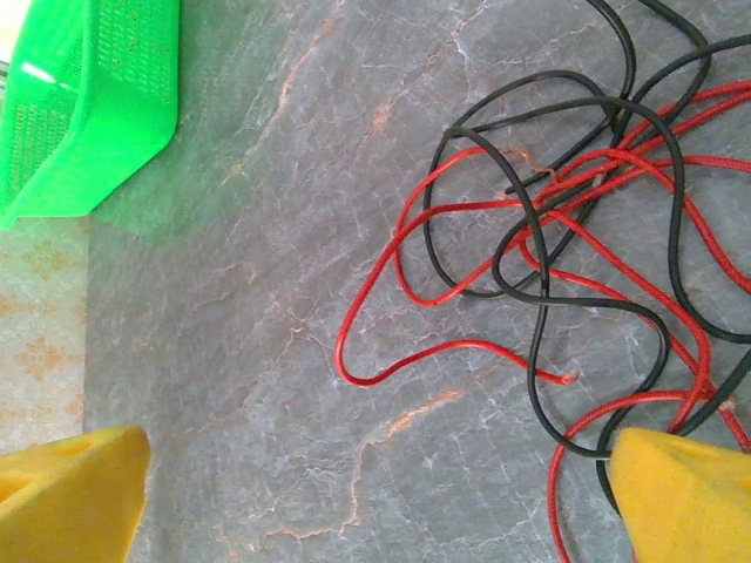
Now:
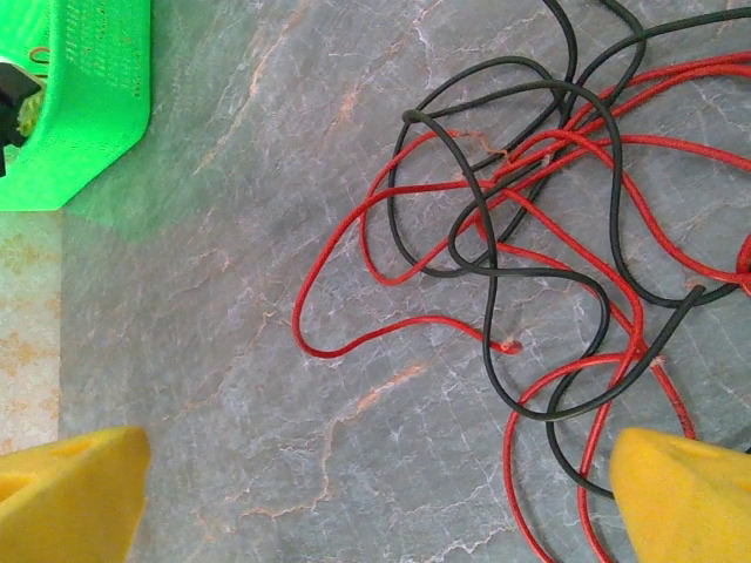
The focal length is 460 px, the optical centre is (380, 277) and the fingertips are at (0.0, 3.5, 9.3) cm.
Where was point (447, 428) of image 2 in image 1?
[485, 458]
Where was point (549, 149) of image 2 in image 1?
[601, 169]
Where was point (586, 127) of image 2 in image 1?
[641, 146]
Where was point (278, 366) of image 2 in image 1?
[306, 384]
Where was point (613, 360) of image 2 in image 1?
[673, 398]
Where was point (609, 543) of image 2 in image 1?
out of view
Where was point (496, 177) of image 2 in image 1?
[541, 196]
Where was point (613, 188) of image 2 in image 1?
[672, 211]
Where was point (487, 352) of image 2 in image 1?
[532, 381]
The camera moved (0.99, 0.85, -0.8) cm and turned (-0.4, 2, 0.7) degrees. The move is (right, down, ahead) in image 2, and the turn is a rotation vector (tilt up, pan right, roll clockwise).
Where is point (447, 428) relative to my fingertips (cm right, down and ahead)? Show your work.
Match in image 1: (485, 458)
Lens distortion: small
Corrected for the turn = (485, 458) rotated by (0.4, -2, -0.7) degrees = (470, 452)
Parallax in y = 452 - 428 = 24 px
Pixels from centre = 452 - 277 = 175 px
Depth = (focal length * move down - pixels from centre * move ahead) / parallax = (460 * 0.85 - 175 * (-0.8)) / 24 = (391 - (-140)) / 24 = 531 / 24 = 22.1 cm
Right of the camera = (x - centre x) * depth / focal length = (447 - 380) * 22.1 / 460 = 3.2 cm
Down from the camera = (y - centre y) * depth / focal length = (428 - 277) * 22.1 / 460 = 7.3 cm
From the fingertips = (right, down, depth) - fingertips = (3.2, 7.3, 22.1) - (0.0, 3.5, 9.3) = (3.2, 3.8, 12.8) cm
Is that point where the fingertips would close? no
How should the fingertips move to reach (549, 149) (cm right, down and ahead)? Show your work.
Match in image 1: (601, 169)
Lens distortion: small
Corrected for the turn = (601, 169) rotated by (0.4, -2, -0.7) degrees = (581, 165)
Parallax in x = 581 - 549 = 32 px
Pixels from centre = 581 - 380 = 201 px
Depth = (focal length * move right - pixels from centre * move ahead) / parallax = (460 * 0.99 - 201 * (-0.8)) / 32 = (455.4 - (-160.8)) / 32 = 616.2 / 32 = 19.3 cm
Right of the camera = (x - centre x) * depth / focal length = (549 - 380) * 19.3 / 460 = 7.1 cm
Down from the camera = (y - centre y) * depth / focal length = (149 - 277) * 19.3 / 460 = -5.4 cm
From the fingertips = (right, down, depth) - fingertips = (7.1, -5.4, 19.3) - (0.0, 3.5, 9.3) = (7.1, -8.9, 10.0) cm
Is that point where the fingertips would close? no
